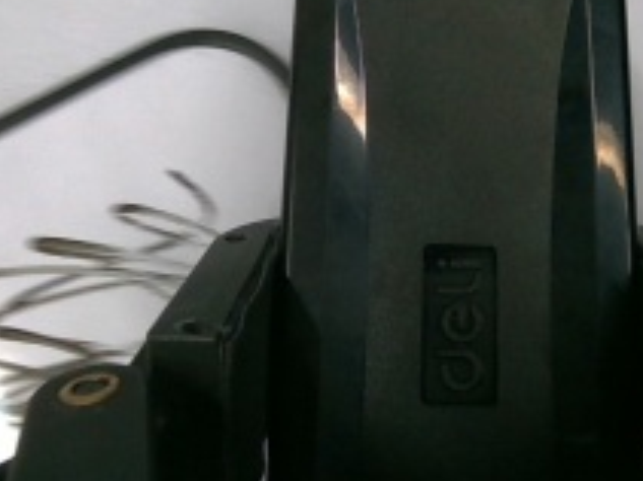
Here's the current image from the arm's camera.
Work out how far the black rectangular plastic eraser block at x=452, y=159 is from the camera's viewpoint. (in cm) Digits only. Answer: 7.9
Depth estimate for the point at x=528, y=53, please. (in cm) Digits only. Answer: 8.0
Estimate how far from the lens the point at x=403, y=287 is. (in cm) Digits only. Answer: 7.8
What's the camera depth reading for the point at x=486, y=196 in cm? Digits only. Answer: 7.8
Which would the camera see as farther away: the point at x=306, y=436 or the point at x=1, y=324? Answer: point at x=1, y=324
